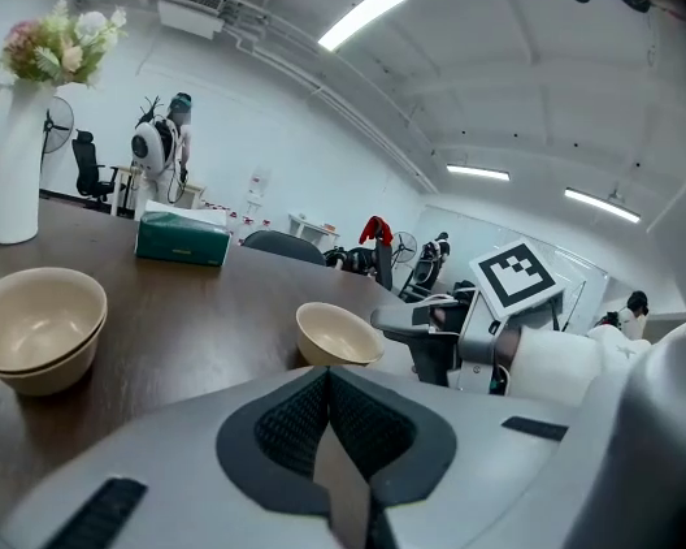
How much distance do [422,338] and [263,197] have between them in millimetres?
3181

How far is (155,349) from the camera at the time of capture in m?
0.13

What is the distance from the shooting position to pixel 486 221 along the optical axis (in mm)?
3794

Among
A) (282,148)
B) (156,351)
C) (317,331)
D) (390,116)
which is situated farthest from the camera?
(390,116)

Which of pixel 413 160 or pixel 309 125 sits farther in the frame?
pixel 413 160

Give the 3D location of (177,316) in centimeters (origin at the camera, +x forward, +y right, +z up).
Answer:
(17.9, -18.9, -5.0)

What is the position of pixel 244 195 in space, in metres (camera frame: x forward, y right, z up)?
(2.627, -1.470, 1.200)

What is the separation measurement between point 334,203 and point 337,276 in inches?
124.87

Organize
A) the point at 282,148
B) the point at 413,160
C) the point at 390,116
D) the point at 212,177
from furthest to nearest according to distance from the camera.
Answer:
the point at 413,160
the point at 390,116
the point at 282,148
the point at 212,177

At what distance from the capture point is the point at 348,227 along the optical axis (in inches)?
152.83

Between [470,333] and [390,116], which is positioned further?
[390,116]

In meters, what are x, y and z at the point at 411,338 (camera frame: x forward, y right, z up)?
(0.205, 0.075, -0.070)

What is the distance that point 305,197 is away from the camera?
3186 millimetres

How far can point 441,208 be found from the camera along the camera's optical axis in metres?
4.53

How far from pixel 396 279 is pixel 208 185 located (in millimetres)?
4250

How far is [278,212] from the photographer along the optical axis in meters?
3.03

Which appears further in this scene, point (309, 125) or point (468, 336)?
point (309, 125)

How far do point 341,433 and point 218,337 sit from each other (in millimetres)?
171

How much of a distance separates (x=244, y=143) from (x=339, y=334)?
3.21 meters

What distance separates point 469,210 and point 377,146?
253.4cm

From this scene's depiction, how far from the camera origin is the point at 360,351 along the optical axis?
26.0cm

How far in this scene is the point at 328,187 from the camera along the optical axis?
3.34 metres

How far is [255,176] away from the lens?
2.61m
